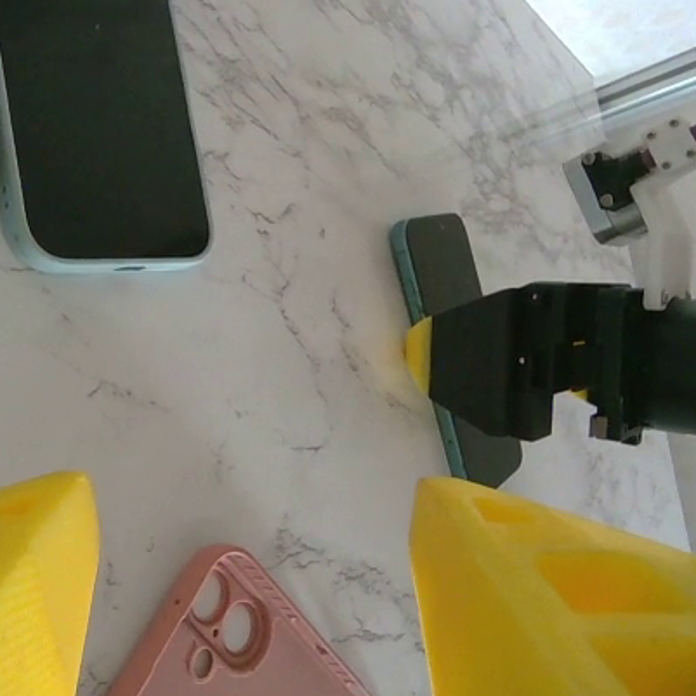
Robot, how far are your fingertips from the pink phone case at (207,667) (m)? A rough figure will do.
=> 0.14
